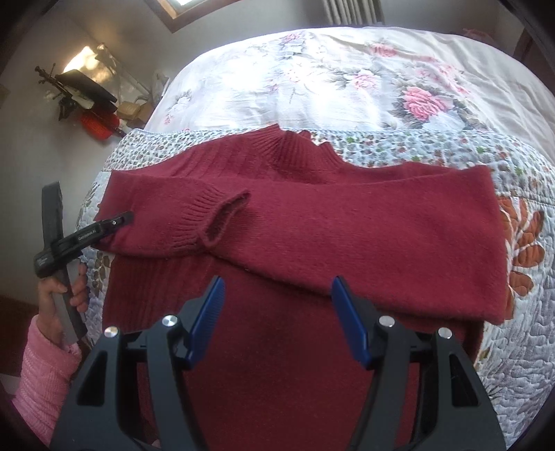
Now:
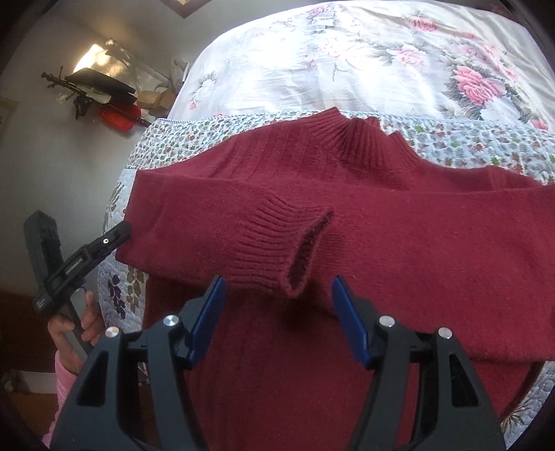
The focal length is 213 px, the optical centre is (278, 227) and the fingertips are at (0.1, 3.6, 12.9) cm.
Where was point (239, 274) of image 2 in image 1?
[178, 240]
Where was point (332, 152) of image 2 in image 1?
[266, 158]
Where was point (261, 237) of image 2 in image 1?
[197, 213]
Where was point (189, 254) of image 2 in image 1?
[147, 232]
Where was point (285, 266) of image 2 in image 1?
[204, 224]
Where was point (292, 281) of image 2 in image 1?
[209, 235]
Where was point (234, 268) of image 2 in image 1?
[175, 237]
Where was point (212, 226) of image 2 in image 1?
[166, 209]
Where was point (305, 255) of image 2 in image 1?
[222, 220]
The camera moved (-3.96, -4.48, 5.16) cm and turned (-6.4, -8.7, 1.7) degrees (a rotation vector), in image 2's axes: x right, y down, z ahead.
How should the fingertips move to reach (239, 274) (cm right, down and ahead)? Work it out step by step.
In image 1: (178, 240)
Lens distortion: small
Without the rotation = (178, 240) rotated by (6.4, 8.7, -1.7) degrees = (215, 218)
Parallax in y = 218 - 274 = -56 px
Pixels from centre = 218 - 227 = -9 px
Depth = (focal length × move down - pixels from centre × move ahead) / parallax = (213 × (-4.48) - (-9) × 5.16) / (-56) = (-954.24 - (-46.44)) / (-56) = -907.8 / (-56) = 16.2 cm
Right of the camera = (x - centre x) × depth / focal length = (239 - 278) × 16.2 / 213 = -3.0 cm
Down from the camera = (y - centre y) × depth / focal length = (274 - 227) × 16.2 / 213 = 3.6 cm
From the fingertips = (right, down, depth) - fingertips = (-3.0, 3.6, 16.2) - (0.1, 3.6, 12.9) = (-3.1, 0.0, 3.3) cm
Would the fingertips close on that exact spot? no
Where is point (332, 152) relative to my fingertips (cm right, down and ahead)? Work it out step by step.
In image 1: (266, 158)
Lens distortion: too large to triangulate
Estimated depth ≈ 23.3 cm
Right of the camera ≈ 6.3 cm
Down from the camera ≈ -8.8 cm
From the fingertips = (right, down, depth) - fingertips = (6.3, -8.8, 23.3) - (0.1, 3.6, 12.9) = (6.2, -12.4, 10.4) cm
Would the fingertips close on that exact spot? no
